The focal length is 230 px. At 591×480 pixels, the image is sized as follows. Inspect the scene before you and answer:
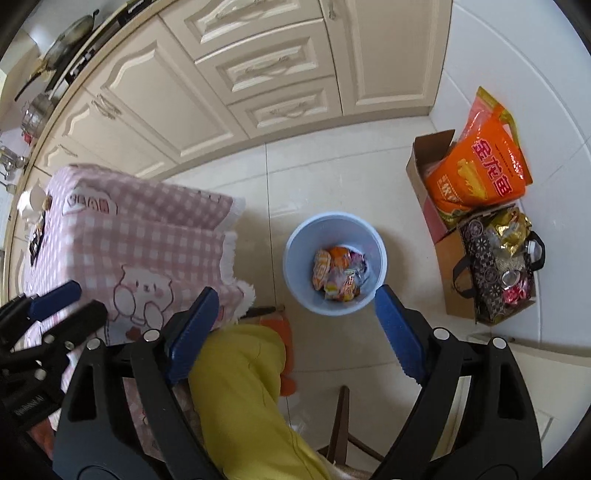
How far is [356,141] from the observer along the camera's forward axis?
2.914 ft

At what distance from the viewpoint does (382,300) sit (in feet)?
0.342

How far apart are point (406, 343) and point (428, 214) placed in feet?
2.345

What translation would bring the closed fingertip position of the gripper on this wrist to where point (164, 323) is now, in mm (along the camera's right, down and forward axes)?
(-155, 75, 86)

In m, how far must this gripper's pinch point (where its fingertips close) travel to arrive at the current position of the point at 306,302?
0.404

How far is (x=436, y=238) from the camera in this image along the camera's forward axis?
0.655m

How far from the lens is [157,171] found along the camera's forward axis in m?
1.043

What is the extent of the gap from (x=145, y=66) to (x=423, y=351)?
86.0 centimetres

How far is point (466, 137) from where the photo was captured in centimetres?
46.8

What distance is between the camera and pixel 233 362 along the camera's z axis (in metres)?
0.312

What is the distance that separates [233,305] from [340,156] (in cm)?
74.2

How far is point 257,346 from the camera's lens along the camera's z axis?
0.385 metres

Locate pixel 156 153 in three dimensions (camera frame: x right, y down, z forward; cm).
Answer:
(-66.6, -35.2, 89.7)

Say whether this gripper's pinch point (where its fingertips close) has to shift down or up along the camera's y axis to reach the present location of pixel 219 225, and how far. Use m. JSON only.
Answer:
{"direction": "up", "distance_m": 0.040}

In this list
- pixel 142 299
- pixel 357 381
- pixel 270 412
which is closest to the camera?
pixel 142 299

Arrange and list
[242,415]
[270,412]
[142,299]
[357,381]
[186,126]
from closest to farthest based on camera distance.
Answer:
[142,299], [242,415], [270,412], [357,381], [186,126]

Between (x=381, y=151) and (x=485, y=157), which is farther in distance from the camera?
(x=381, y=151)

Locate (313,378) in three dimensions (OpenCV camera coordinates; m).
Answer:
(0.060, 0.534, 0.679)

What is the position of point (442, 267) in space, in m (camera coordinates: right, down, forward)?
(0.481, 0.133, 0.635)

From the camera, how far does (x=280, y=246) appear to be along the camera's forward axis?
851 mm

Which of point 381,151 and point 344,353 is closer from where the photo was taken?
point 344,353

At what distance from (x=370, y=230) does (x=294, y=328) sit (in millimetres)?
457

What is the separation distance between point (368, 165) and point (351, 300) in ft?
1.702

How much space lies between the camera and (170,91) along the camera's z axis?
0.596m

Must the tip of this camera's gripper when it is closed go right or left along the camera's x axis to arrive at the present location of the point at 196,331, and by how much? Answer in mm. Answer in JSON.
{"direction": "left", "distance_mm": 44}

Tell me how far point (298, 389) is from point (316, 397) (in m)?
0.071

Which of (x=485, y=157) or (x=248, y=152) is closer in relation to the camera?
(x=485, y=157)
